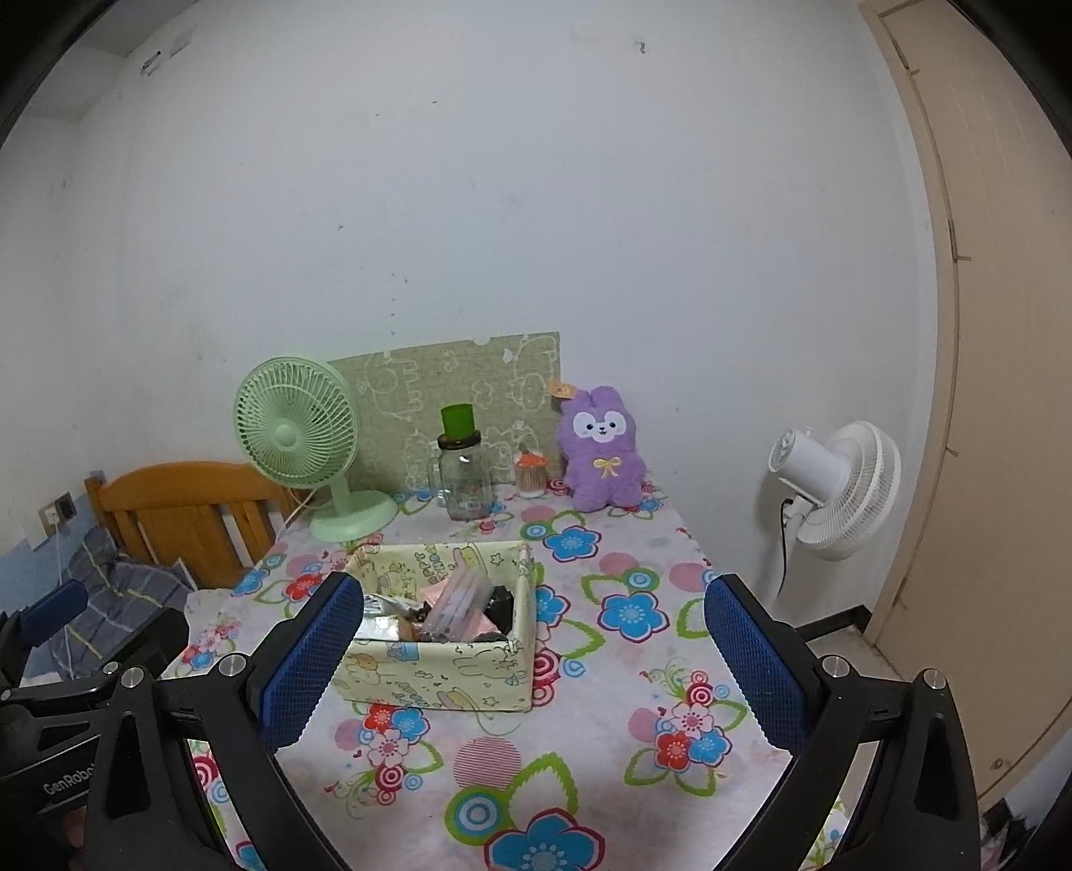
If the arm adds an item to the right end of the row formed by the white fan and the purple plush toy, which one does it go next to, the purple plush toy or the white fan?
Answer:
The white fan.
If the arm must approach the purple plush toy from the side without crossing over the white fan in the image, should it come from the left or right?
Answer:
Left.
